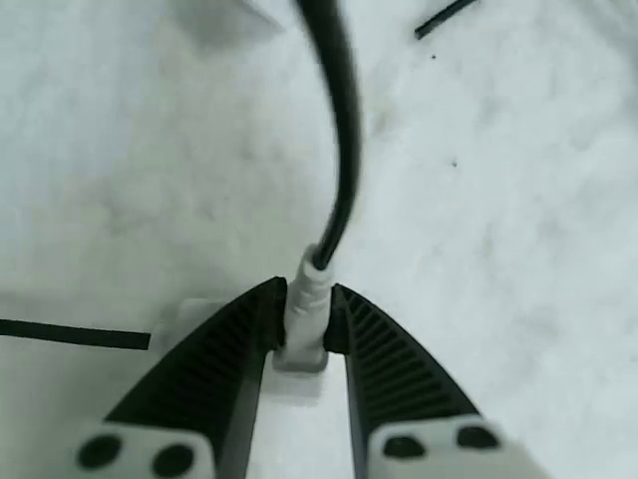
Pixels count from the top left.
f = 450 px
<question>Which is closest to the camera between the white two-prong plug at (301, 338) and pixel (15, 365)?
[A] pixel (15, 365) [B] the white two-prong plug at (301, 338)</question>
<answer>[B] the white two-prong plug at (301, 338)</answer>
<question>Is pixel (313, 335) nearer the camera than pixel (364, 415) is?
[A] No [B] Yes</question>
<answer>[A] No</answer>
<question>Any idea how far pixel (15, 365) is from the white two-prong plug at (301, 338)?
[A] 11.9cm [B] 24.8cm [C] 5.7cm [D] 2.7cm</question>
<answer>[A] 11.9cm</answer>
